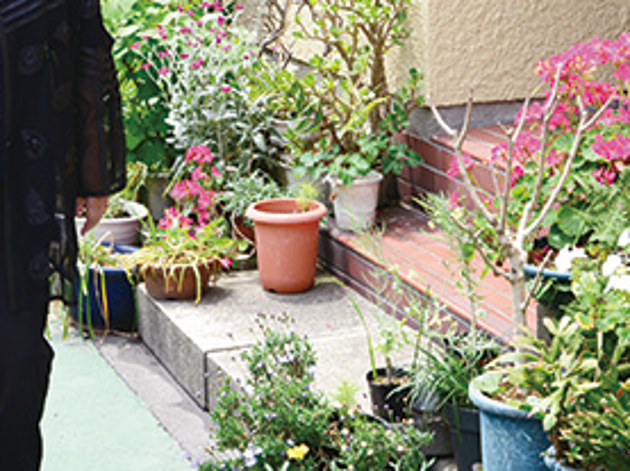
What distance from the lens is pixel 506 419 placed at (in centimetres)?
411

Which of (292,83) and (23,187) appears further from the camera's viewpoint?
(292,83)

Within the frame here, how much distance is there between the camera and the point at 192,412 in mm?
5610

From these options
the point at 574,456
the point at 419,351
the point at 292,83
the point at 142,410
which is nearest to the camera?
the point at 574,456

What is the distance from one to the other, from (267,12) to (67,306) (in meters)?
1.80

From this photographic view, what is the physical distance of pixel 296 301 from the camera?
6.20 meters

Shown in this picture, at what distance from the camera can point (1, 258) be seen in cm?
421

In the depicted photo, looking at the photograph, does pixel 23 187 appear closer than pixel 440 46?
Yes

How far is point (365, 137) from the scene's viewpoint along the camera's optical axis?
652cm

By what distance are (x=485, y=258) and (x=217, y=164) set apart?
7.98 ft

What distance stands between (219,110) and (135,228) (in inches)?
24.1

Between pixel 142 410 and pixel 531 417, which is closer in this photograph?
pixel 531 417

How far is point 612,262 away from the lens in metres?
3.95

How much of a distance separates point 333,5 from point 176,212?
108cm

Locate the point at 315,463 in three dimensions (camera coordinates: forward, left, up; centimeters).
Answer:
(453, 0, -64)

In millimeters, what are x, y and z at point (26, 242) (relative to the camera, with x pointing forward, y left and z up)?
(4202, 757, -16)

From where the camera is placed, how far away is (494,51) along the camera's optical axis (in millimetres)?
6510

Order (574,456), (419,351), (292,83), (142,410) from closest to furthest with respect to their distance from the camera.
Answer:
(574,456), (419,351), (142,410), (292,83)

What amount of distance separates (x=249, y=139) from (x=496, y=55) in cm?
112

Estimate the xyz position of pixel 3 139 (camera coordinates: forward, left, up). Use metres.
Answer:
(4.11, 0.80, 0.25)

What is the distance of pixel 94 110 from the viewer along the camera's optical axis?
14.3 ft

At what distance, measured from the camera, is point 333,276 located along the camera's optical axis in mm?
6465

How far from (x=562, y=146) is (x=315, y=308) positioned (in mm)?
1622
